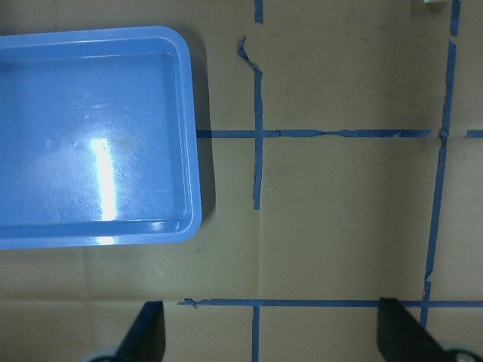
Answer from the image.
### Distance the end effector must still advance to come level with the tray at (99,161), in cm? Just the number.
31.4

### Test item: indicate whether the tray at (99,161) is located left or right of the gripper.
left

